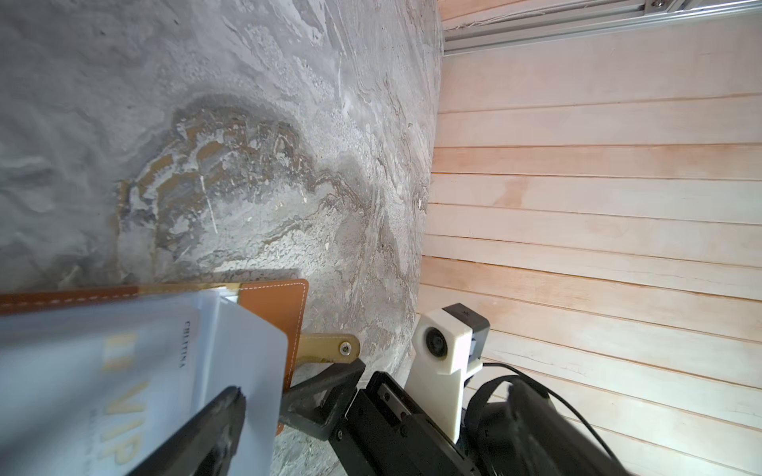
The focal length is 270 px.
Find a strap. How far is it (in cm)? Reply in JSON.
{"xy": [326, 348], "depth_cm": 20.4}
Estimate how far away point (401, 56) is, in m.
0.329
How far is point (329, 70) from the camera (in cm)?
20.0
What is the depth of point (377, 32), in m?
0.264
